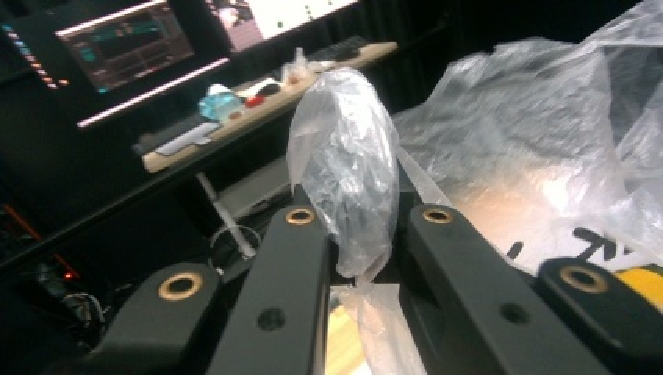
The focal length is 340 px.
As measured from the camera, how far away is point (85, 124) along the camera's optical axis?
1.201 metres

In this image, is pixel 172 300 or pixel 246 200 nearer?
pixel 172 300

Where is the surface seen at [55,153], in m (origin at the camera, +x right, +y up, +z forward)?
(-1.132, 0.139, 1.382)

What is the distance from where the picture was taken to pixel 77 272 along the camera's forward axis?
1571 millimetres

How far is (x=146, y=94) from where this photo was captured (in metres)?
1.267

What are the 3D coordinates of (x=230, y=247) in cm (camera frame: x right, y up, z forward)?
(-48.9, -29.5, 165.8)

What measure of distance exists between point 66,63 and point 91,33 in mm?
131

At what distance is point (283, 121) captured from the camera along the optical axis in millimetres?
998

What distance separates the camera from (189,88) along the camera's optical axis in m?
1.389

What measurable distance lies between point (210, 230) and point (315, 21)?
3.508 feet

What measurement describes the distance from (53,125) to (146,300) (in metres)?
1.684

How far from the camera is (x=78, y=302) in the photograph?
4.720 ft

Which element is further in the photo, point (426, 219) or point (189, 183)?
point (189, 183)

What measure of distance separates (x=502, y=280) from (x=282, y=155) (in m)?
1.668

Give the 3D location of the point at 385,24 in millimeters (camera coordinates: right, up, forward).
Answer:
(315, 936, 1930)

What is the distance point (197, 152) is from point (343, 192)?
96.7cm

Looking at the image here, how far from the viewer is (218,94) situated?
1.169m

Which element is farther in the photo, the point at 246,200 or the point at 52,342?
the point at 246,200

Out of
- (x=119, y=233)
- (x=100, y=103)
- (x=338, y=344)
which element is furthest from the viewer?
(x=119, y=233)

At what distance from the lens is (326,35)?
1.590 m

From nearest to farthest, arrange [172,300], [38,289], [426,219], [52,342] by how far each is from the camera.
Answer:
[172,300] < [426,219] < [52,342] < [38,289]

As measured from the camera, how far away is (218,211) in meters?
1.530
